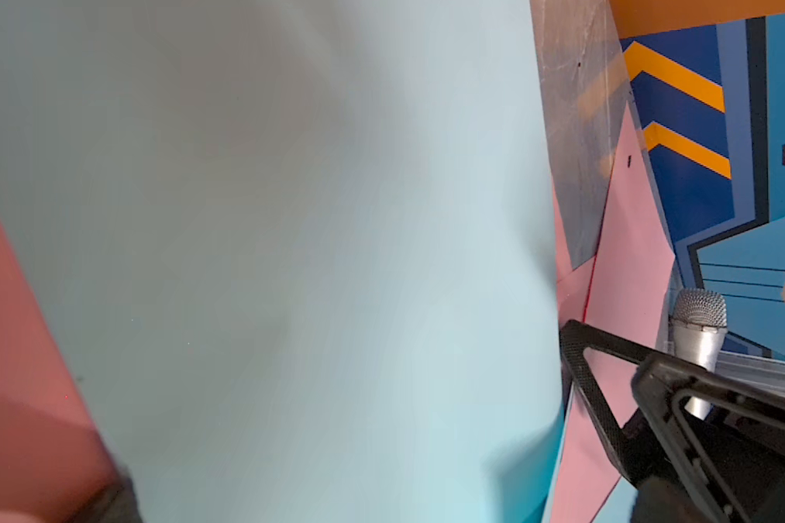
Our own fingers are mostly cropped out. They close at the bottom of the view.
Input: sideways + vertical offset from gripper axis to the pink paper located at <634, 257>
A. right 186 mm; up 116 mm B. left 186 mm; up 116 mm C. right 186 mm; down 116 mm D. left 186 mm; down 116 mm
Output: C. right 186 mm; down 116 mm
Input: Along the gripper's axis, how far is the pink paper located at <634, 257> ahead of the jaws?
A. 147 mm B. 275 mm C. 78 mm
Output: B. 275 mm
